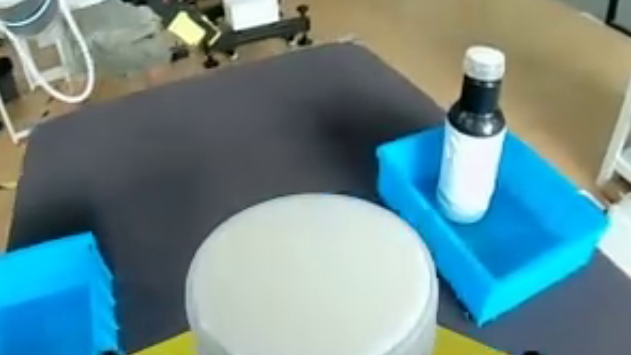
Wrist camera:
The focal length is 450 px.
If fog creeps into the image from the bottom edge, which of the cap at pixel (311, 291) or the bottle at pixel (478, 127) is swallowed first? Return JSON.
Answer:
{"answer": "the cap"}
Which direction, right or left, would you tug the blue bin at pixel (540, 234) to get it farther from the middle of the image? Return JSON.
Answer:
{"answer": "right"}
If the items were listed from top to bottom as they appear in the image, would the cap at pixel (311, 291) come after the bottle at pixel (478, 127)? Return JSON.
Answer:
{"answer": "yes"}
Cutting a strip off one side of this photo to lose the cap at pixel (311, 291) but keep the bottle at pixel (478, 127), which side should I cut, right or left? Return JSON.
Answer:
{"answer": "left"}
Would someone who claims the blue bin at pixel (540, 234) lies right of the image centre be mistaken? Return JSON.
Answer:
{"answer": "no"}
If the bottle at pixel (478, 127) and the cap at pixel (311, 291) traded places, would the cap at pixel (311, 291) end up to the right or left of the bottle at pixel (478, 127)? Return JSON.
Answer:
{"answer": "right"}
